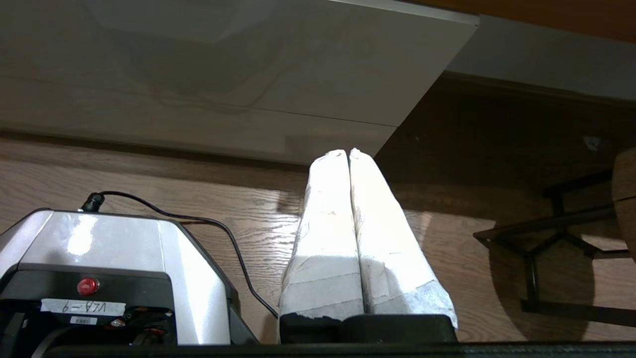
Query: What's the depth of the spot at (70, 45) in this frame? Use inches.
Result: 18.9 inches
Query: The spot at (620, 201) is how far from the camera? Use inches.
Result: 23.7 inches
Query: The spot at (398, 161) is how far from the camera? Use inches.
Result: 37.3 inches
Query: What's the range from the camera to the spot at (367, 56)? Use inches.
Result: 16.6 inches
Query: Does the spot at (154, 103) appear closer to the camera than the spot at (442, 181) in this picture? Write 1 for yes and 0 for no.
Result: 1
Query: Depth to the spot at (72, 285), please. Use inches.
Result: 21.1 inches
